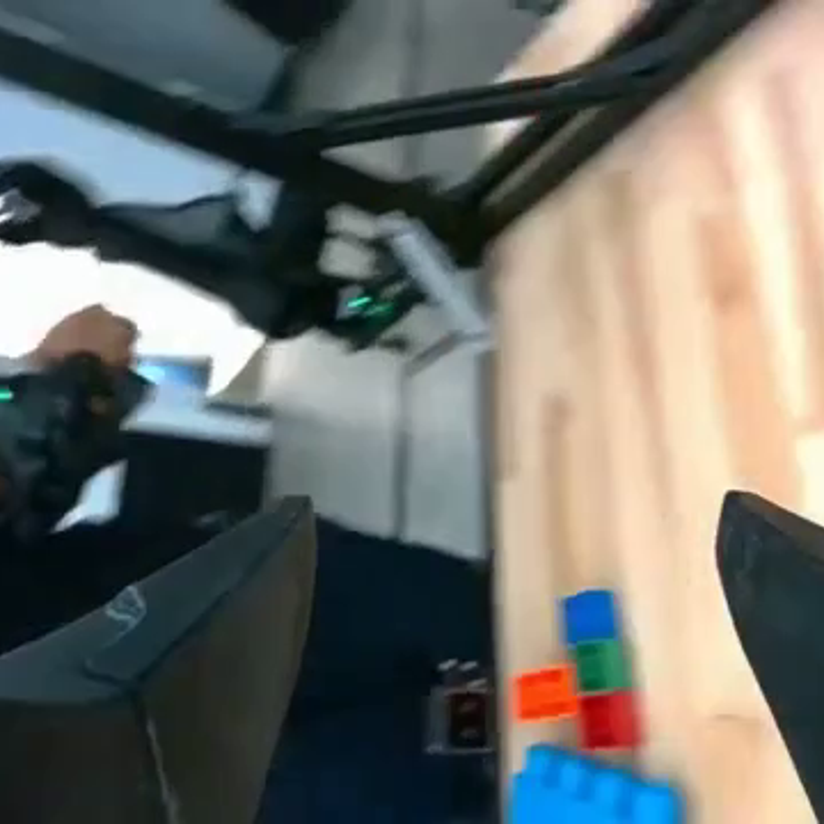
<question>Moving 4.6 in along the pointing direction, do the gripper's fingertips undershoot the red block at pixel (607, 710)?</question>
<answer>Yes.</answer>
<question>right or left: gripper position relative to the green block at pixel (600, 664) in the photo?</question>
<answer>Left.</answer>
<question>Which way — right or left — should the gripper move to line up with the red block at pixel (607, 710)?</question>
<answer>Right.</answer>
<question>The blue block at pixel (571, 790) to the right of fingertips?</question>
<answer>Yes.</answer>
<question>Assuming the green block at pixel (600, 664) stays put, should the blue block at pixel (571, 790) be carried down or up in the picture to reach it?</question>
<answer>Up.</answer>
